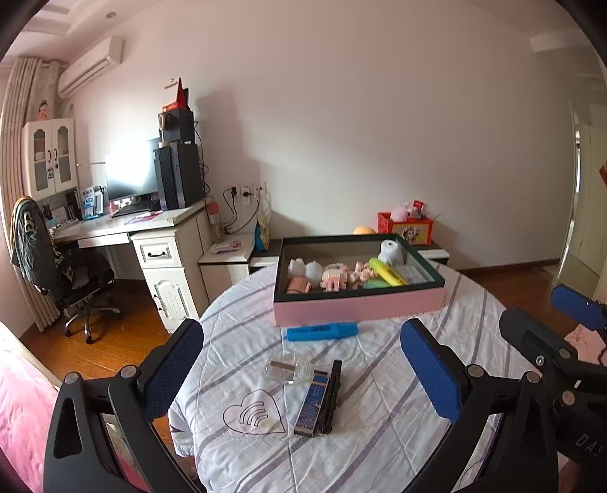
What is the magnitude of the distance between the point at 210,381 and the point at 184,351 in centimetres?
21.5

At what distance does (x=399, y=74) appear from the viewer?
1.199m

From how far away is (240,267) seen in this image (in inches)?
49.13

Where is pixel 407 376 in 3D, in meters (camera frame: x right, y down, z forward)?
(0.129, 0.159, 0.243)

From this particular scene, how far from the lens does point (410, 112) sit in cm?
129.7

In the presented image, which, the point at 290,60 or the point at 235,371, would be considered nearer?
the point at 235,371

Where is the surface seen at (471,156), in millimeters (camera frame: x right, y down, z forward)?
(1269, -688, 1376)

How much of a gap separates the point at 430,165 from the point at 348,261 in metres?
1.322

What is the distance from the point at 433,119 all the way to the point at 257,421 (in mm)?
1805

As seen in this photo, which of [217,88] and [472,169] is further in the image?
[472,169]

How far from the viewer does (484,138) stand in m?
1.314

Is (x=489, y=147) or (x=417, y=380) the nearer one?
(x=417, y=380)

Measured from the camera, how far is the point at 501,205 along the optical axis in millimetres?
1497

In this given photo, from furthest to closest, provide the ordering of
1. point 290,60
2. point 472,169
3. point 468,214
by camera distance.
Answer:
1. point 468,214
2. point 472,169
3. point 290,60

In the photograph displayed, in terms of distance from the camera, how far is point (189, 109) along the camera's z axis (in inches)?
45.54

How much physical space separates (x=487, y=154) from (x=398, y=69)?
95.5 centimetres

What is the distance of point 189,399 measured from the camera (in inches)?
8.66

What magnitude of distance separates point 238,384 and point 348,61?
169.5 centimetres

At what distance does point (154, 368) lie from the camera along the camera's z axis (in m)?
0.063

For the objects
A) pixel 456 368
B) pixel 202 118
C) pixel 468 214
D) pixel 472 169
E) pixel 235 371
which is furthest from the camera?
pixel 468 214

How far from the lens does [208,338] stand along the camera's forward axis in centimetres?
32.1

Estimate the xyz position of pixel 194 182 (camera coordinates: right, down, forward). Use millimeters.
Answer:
(-649, -387, 1292)

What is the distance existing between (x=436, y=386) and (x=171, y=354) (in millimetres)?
100
